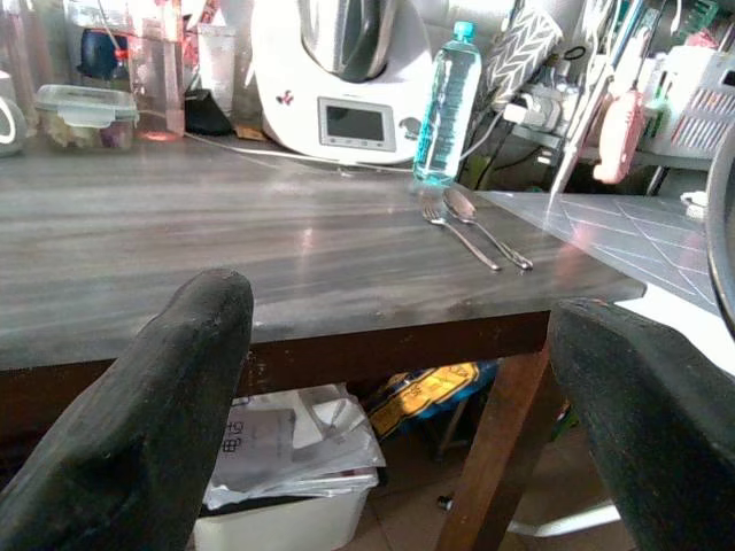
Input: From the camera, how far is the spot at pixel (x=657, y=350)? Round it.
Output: About 7 cm
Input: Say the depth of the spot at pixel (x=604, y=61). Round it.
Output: About 75 cm
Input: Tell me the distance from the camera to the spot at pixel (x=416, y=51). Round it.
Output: About 79 cm
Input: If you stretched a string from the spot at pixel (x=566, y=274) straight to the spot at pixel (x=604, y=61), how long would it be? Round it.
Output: About 49 cm
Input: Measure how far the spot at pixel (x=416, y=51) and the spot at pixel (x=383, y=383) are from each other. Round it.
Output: About 65 cm
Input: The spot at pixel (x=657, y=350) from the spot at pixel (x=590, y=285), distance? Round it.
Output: About 41 cm
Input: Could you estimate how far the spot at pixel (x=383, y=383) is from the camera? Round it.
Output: About 99 cm
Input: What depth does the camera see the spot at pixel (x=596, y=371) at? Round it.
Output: About 8 cm
